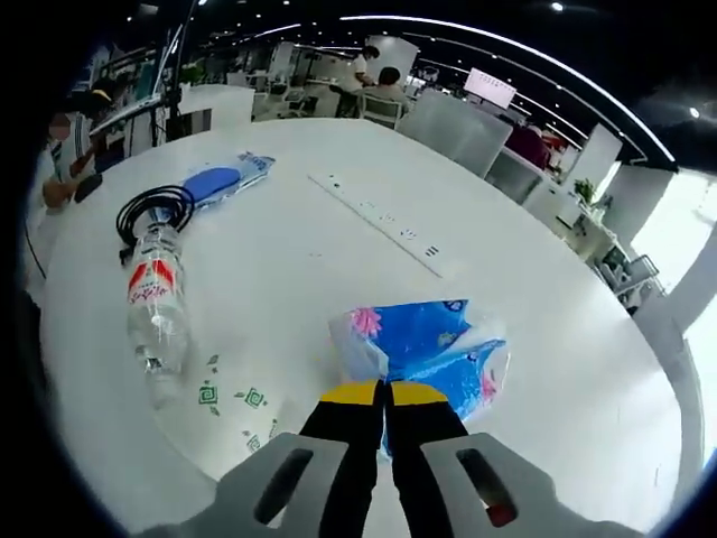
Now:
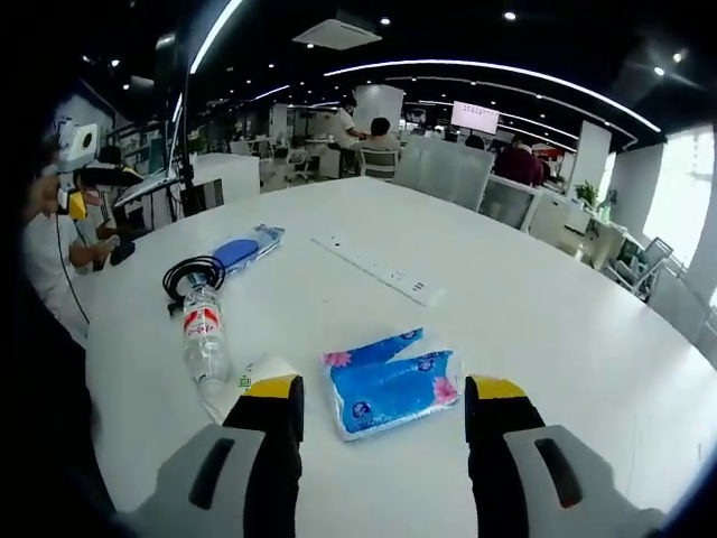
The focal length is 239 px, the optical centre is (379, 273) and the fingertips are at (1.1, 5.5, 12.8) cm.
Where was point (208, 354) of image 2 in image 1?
[159, 333]
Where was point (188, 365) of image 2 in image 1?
[131, 337]
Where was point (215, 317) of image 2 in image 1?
[170, 273]
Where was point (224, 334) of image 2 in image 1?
[181, 298]
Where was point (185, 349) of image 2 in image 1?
[128, 316]
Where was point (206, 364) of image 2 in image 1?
[156, 348]
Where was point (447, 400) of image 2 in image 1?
[485, 399]
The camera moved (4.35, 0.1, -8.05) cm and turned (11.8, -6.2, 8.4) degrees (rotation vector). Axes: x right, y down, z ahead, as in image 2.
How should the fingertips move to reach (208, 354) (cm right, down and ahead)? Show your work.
Match in image 1: (159, 333)
Lens distortion: significant, but it mostly cancels in the depth
With the camera's turn undone = (159, 333) rotated by (-11.8, 6.2, -8.4) degrees = (201, 411)
Disparity in y = 411 - 354 = 57 px
Pixels from centre = 411 - 273 = 138 px
Depth = (focal length * move down - pixels from centre * move ahead) / disparity = (239 * 0.1 - 138 * (-8.05)) / 57 = (23.9 - (-1110.9)) / 57 = 1134.8 / 57 = 19.9 cm
Right of the camera ≈ -18.5 cm
Down from the camera ≈ 8.8 cm
Offset = (right, down, depth) - fingertips = (-18.5, 8.8, 19.9) - (1.1, 5.5, 12.8) = (-19.6, 3.3, 7.1) cm
Is that point where the fingertips would close? no
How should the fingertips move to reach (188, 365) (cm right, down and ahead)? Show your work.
Match in image 1: (131, 337)
Lens distortion: too large to triangulate
Depth by eye ≈ 18.4 cm
Right of the camera ≈ -20.9 cm
Down from the camera ≈ 10.1 cm
Offset = (right, down, depth) - fingertips = (-20.9, 10.1, 18.4) - (1.1, 5.5, 12.8) = (-22.0, 4.6, 5.6) cm
Is that point where the fingertips would close? no
